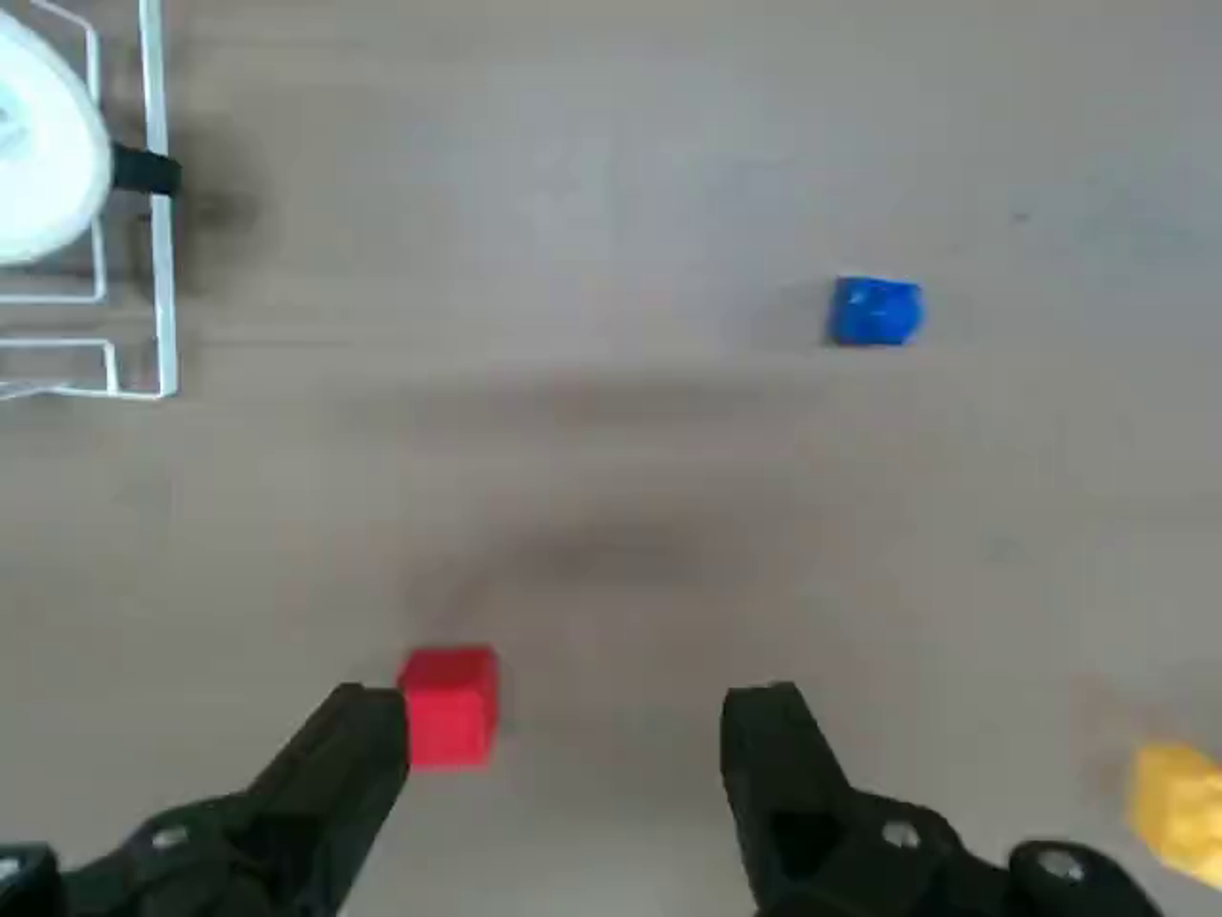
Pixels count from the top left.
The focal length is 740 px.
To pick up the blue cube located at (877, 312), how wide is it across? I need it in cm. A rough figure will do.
3
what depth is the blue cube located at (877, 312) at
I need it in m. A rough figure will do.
0.37
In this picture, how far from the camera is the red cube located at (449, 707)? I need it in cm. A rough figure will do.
39
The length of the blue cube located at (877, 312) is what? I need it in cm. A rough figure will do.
5
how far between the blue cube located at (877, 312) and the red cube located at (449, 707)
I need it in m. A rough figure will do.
0.30
